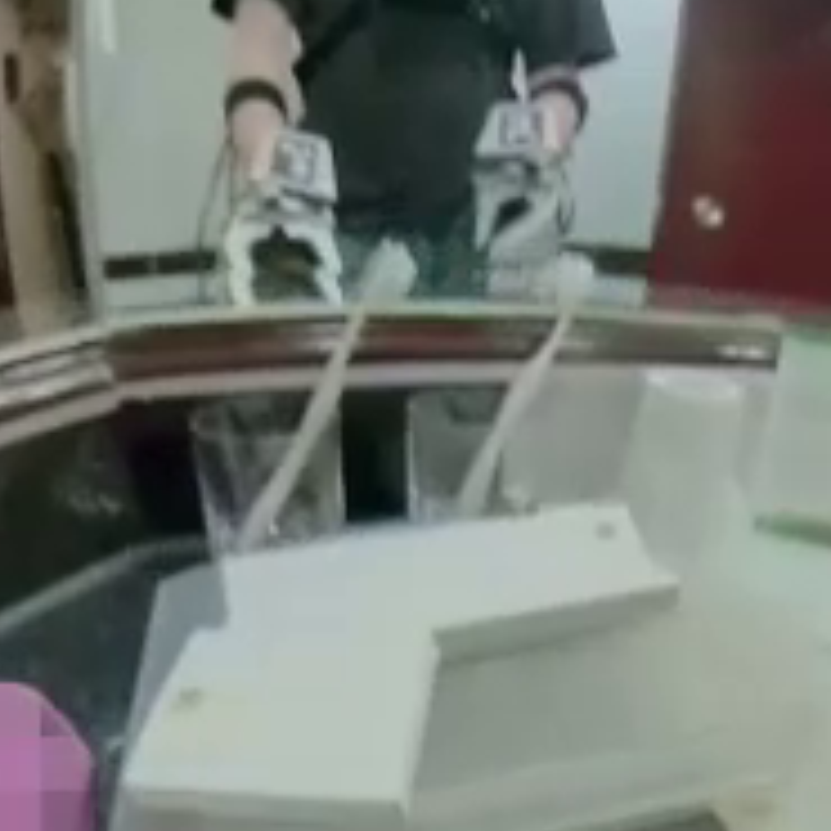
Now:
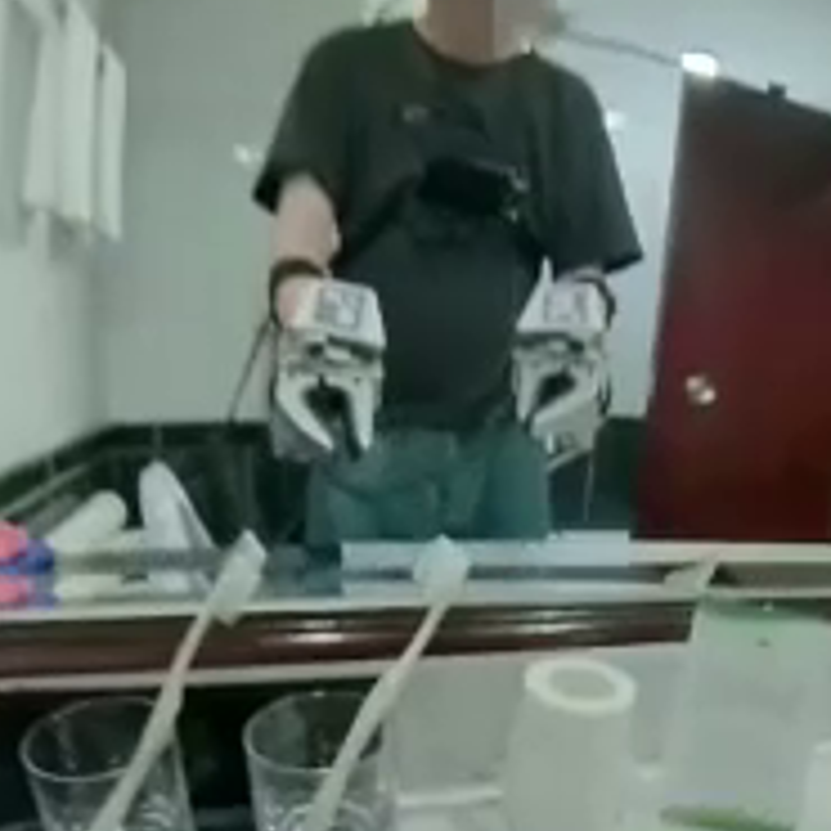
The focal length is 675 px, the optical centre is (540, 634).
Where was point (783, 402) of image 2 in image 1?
[788, 229]
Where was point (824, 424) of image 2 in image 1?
[826, 255]
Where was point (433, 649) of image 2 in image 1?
[561, 358]
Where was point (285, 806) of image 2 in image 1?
[444, 483]
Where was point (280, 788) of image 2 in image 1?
[442, 463]
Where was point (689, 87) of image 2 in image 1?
out of view
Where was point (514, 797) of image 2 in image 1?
[632, 495]
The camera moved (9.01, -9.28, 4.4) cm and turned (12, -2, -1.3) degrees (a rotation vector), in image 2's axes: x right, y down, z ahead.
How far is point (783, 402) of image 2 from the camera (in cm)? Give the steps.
Same point in image 1: (788, 229)
Lens distortion: too large to triangulate
Estimated depth ≈ 190.3 cm
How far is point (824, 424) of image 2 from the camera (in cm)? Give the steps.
Same point in image 1: (826, 255)
Lens distortion: too large to triangulate
Estimated depth ≈ 197.3 cm
